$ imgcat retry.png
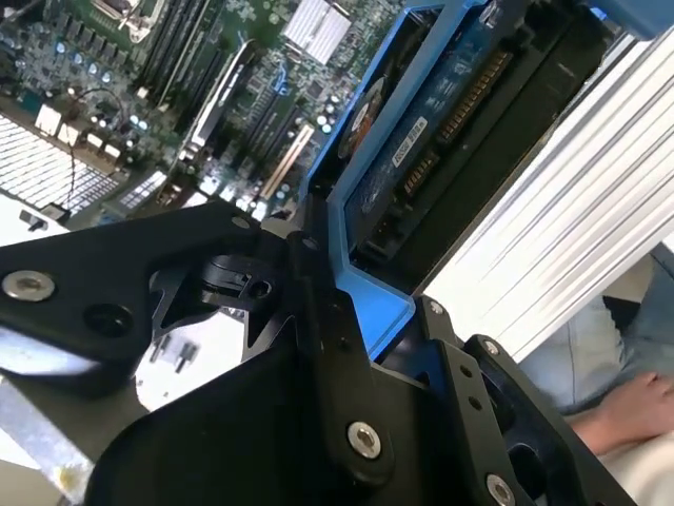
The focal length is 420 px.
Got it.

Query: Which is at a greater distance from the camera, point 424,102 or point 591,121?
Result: point 591,121
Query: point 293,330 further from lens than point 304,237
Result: no
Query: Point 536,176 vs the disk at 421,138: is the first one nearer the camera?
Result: no
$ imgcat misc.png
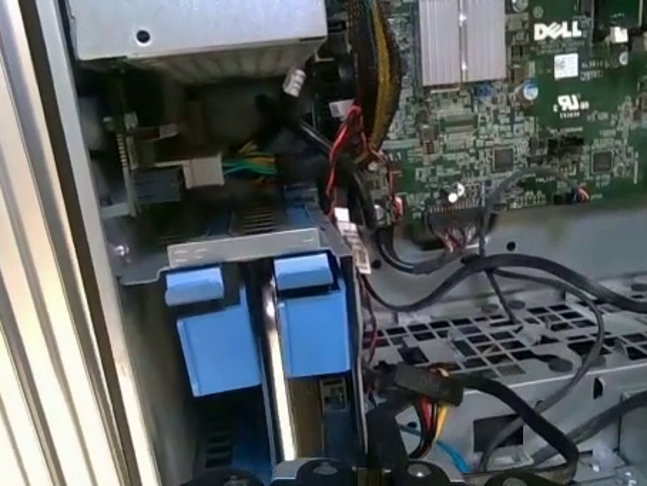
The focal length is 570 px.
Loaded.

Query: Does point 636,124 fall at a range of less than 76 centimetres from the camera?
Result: yes
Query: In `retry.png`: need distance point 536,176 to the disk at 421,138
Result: approximately 38.1 centimetres
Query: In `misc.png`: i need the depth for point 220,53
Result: approximately 15.4 centimetres
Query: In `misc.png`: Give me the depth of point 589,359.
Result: approximately 25.6 centimetres
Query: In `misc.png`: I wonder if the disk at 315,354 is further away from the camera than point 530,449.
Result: no
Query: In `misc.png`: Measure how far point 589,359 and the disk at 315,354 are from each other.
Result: approximately 15.0 centimetres
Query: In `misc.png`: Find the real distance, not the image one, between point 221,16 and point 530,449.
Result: approximately 22.4 centimetres
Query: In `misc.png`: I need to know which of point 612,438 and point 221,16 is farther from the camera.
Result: point 612,438
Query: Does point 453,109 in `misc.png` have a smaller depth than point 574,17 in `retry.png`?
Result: no
